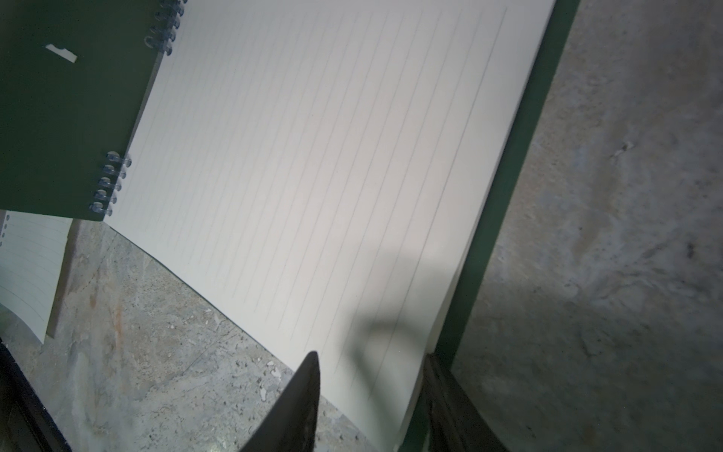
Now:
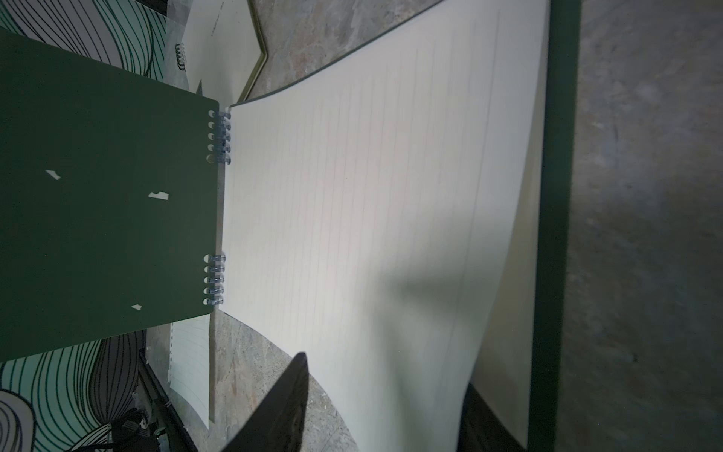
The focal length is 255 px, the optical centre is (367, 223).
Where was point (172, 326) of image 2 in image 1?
[5, 220]
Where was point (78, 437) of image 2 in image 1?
out of view
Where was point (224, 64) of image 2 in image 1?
out of view
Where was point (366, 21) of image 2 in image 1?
out of view
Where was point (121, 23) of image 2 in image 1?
out of view
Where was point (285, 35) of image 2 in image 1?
out of view
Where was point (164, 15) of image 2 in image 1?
out of view
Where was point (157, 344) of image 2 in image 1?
out of view
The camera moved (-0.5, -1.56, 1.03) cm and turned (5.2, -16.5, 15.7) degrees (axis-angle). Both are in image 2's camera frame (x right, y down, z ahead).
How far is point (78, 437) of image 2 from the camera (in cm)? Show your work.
Same point in image 1: out of view, so can't triangulate
Depth by eye ~ 48.1 cm
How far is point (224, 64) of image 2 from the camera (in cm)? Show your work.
Same point in image 1: out of view, so can't triangulate
Depth by eye ~ 28.7 cm
